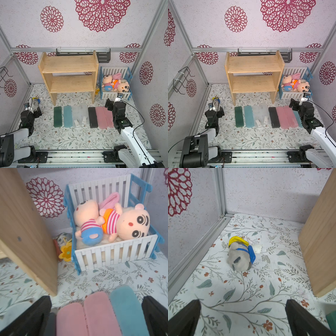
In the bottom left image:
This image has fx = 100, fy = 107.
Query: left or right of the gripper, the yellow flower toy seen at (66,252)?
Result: Left.
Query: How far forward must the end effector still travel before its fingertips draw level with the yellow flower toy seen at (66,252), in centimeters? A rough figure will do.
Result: About 28cm.
